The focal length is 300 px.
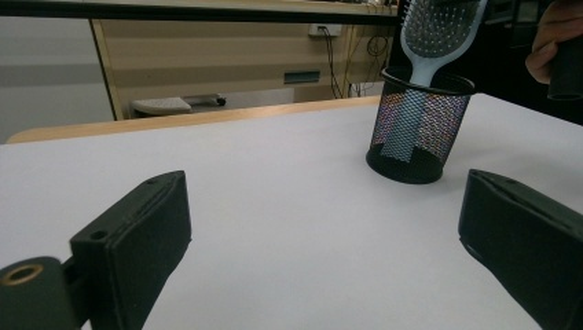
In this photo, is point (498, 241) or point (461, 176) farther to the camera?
point (461, 176)

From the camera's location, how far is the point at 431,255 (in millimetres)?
219

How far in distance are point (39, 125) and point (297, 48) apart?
1.144 metres

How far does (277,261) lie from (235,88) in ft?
4.514

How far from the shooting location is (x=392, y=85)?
0.904 ft

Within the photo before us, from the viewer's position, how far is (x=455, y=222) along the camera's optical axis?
25.4cm

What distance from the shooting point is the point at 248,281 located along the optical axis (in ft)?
0.620

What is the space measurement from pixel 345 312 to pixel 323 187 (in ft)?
0.424

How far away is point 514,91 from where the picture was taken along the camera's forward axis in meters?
0.877

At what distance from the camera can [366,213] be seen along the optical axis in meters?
0.256

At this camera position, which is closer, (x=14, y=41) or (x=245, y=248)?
(x=245, y=248)

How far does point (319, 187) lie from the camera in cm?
28.6

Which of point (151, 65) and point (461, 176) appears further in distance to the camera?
point (151, 65)

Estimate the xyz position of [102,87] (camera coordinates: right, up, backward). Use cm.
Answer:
(-75.7, 31.1, -118.3)

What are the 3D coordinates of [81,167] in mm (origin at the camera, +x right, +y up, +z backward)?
(-205, -2, -290)

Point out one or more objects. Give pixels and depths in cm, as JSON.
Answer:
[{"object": "brush", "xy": [433, 35], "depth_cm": 29.4}, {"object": "cup", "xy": [418, 127], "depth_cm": 27.4}]

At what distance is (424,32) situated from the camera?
0.298 meters

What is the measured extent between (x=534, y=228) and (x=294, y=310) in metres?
0.138
